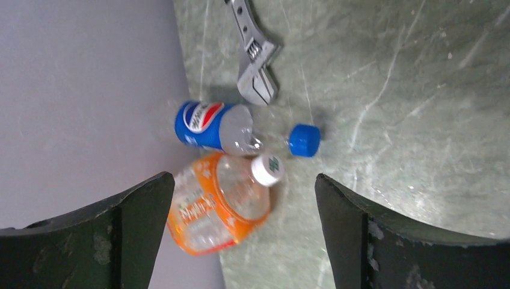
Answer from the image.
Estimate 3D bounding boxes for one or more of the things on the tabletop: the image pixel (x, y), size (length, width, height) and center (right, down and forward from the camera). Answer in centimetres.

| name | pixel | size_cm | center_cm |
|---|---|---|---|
| clear Pepsi bottle | [233, 129] | [16.5, 5.1, 6.0] | [-0.9, -1.5, 28.2] |

